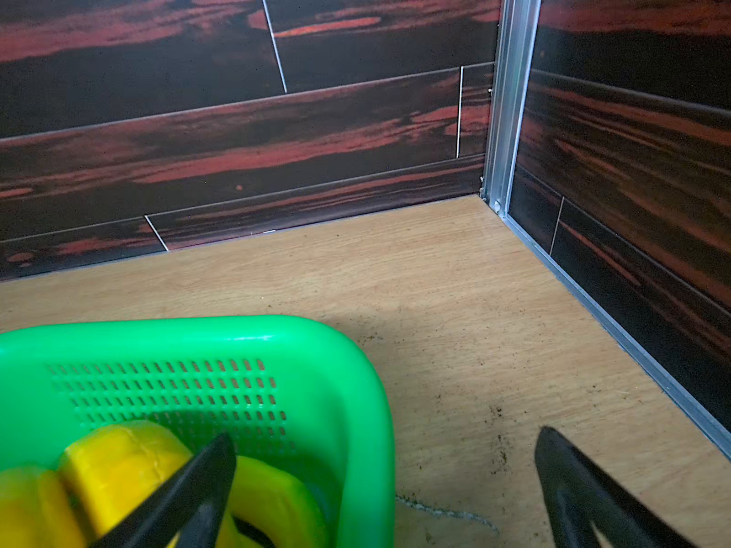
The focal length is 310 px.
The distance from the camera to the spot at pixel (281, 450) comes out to 18.3 cm.
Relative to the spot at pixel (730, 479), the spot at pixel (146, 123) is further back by 21.3 cm.
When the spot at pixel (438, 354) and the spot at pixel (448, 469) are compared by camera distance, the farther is the spot at pixel (438, 354).
